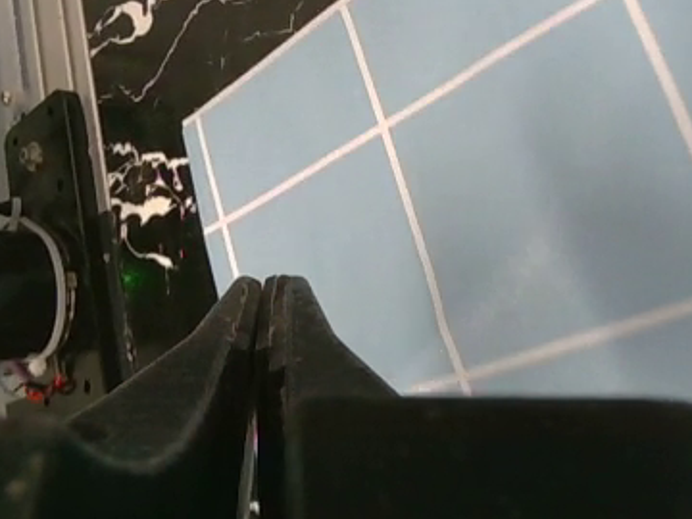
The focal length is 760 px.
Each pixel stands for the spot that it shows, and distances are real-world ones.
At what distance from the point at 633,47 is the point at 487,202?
0.057 meters

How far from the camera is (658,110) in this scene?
18.7 cm

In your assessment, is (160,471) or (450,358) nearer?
(160,471)

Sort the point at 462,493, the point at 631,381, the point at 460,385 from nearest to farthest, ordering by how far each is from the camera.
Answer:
the point at 462,493
the point at 631,381
the point at 460,385

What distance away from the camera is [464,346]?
22.4cm

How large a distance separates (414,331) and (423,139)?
2.32 inches

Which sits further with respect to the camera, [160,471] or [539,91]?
[539,91]

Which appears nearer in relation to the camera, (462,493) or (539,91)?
(462,493)

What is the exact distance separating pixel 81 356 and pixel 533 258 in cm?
23.1

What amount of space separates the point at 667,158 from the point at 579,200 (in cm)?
2.4

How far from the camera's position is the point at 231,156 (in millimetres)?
291

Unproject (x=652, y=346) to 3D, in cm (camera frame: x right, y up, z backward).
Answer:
(7.4, -2.1, -18.9)

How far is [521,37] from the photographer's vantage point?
210 millimetres

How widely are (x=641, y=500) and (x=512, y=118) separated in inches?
7.44

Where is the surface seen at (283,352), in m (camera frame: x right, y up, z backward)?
(-0.008, -0.012, -0.100)

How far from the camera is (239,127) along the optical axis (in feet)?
0.945

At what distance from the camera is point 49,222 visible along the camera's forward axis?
0.369 m

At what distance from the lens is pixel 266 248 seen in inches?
10.96

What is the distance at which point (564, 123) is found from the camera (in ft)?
0.664

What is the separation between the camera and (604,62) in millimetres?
195

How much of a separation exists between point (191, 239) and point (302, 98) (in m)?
0.081

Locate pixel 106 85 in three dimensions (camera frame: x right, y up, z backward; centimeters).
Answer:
(-11.5, 8.3, -35.2)

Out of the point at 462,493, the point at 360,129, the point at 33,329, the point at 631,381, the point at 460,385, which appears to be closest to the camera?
the point at 462,493
